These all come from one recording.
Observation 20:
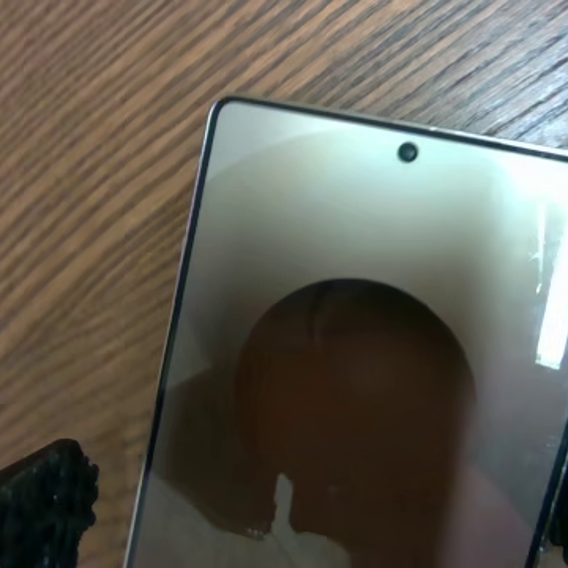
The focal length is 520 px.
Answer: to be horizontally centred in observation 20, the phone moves left.
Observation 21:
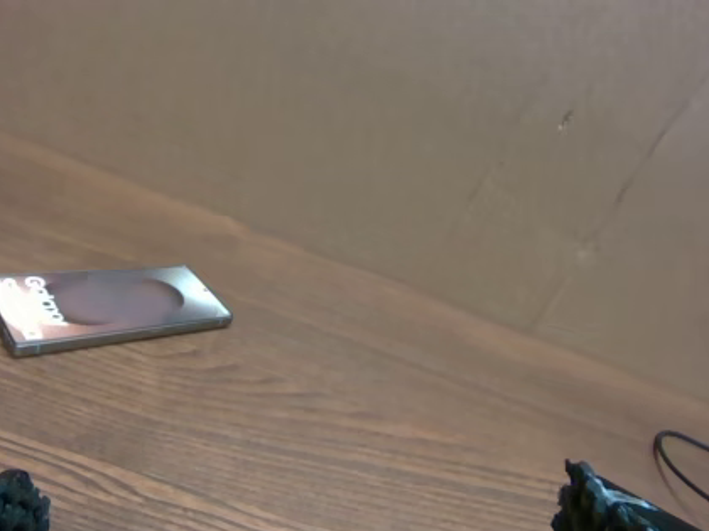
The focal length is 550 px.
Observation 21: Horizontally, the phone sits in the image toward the left.
